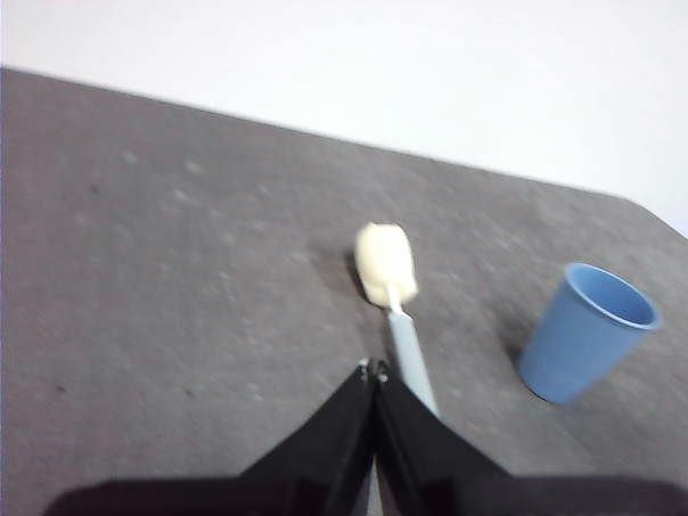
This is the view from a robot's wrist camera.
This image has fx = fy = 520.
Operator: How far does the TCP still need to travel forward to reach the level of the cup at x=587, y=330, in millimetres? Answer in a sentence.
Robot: Along the tool axis, the cup at x=587, y=330 sits beyond the tool tip by 268 mm.
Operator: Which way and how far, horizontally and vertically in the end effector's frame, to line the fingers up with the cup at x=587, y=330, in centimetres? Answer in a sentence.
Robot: To line the gripper up with the cup at x=587, y=330 in its own frame, it should move 17 cm to the right and 12 cm down.
